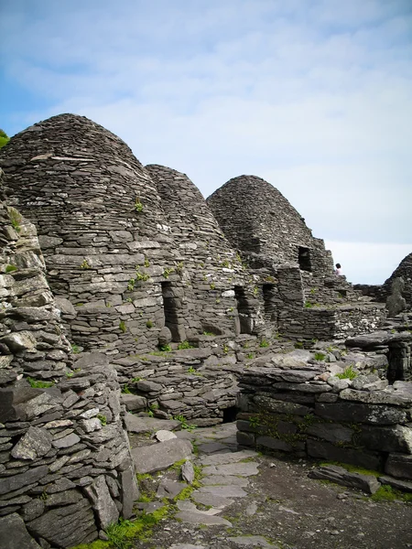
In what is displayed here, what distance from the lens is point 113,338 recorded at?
31.8ft

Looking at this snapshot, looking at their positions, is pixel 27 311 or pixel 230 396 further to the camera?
pixel 230 396

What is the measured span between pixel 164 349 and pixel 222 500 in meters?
6.06

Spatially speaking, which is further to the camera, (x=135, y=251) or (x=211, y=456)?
(x=135, y=251)

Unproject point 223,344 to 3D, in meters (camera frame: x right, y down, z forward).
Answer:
(0.58, 2.27, 12.39)

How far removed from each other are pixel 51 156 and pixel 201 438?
27.7 feet

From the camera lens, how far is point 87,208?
10320mm

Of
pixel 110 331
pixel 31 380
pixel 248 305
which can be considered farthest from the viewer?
pixel 248 305

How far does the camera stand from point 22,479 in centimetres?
367

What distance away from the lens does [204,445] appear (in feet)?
23.8

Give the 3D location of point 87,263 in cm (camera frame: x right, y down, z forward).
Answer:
(-304, -27, 980)

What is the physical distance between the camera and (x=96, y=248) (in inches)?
397

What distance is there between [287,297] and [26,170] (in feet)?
39.9

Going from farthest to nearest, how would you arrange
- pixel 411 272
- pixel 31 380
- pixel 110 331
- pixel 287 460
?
pixel 411 272, pixel 110 331, pixel 287 460, pixel 31 380

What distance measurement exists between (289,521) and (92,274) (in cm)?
730

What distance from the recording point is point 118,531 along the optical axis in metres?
4.05

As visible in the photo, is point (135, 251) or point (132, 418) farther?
point (135, 251)

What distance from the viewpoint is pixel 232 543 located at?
3803 millimetres

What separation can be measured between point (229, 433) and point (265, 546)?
457 centimetres

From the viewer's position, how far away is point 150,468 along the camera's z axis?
215 inches

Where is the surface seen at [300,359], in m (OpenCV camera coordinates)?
(1.67, 1.49, 6.73)

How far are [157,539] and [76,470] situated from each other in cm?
109

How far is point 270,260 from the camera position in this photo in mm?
18766
